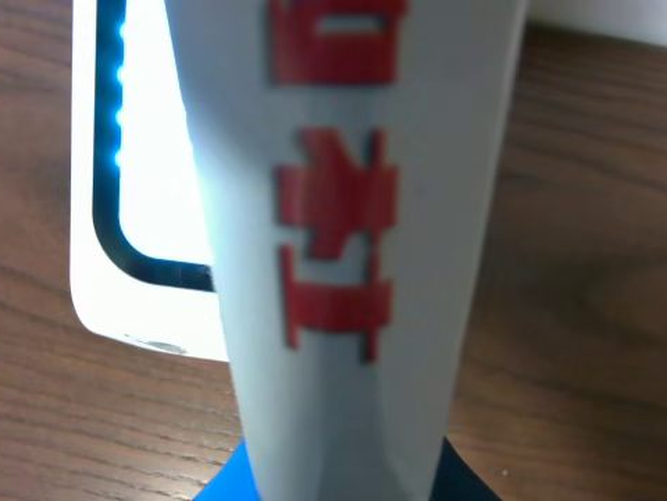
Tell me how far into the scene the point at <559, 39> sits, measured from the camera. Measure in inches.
The distance between the lens and the point at <559, 39> is 7.3 inches.
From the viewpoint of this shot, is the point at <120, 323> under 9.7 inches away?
yes
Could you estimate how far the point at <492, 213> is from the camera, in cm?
The estimated depth of the point at <492, 213> from the camera is 17.5 centimeters.
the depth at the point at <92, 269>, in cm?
Looking through the camera, the point at <92, 269> is about 11.0 centimeters away.
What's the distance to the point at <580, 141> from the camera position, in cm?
Seen from the camera, the point at <580, 141> lies at a depth of 17.9 centimeters.
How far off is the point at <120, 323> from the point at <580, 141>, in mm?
Straight-line distance, the point at <580, 141> to the point at <120, 323>: 177 millimeters.
